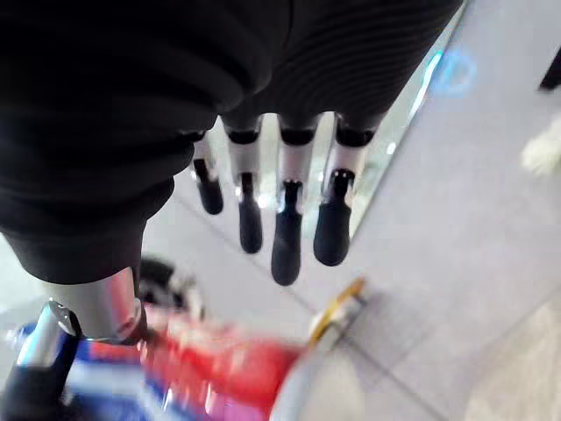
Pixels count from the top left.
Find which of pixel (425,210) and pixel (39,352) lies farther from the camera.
pixel (425,210)
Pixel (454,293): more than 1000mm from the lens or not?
no
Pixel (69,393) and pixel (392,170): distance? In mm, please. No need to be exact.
approximately 508mm
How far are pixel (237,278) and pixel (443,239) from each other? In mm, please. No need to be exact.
approximately 688mm
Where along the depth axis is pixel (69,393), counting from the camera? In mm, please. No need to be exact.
approximately 154mm
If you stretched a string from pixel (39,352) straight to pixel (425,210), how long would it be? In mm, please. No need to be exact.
approximately 516mm
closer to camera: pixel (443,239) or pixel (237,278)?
pixel (443,239)
